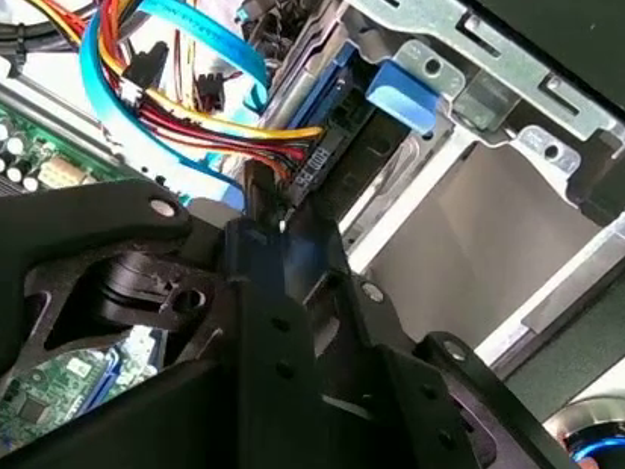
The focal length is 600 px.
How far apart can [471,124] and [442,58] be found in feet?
0.06

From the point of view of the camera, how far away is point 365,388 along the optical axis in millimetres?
101

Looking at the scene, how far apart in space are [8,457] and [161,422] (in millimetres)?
18

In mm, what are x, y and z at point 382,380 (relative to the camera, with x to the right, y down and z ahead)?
(11, 23, 97)

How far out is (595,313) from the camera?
0.15m

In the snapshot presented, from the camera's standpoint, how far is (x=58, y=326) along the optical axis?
0.10 m

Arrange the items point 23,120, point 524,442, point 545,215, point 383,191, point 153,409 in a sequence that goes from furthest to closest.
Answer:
1. point 23,120
2. point 545,215
3. point 383,191
4. point 524,442
5. point 153,409

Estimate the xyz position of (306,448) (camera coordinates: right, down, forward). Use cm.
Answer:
(-0.1, 2.6, 7.2)

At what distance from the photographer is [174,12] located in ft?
0.55

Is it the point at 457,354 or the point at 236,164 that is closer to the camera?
the point at 457,354

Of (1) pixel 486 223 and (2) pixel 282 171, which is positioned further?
(1) pixel 486 223

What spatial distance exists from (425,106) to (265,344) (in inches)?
3.16

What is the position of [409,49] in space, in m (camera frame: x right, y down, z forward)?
(0.022, -0.042, 0.140)

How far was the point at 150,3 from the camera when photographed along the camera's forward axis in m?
0.16

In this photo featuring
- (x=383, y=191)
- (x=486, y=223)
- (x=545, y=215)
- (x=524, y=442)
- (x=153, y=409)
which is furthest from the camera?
(x=486, y=223)

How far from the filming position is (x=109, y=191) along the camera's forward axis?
10.6 cm

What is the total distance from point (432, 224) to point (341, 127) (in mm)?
156

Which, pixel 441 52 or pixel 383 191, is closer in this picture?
pixel 441 52

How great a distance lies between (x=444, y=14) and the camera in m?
0.13

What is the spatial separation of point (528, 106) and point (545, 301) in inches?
1.97

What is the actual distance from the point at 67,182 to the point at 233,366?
25.3 cm

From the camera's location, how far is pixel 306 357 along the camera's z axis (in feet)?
0.29

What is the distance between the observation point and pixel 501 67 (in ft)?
0.43
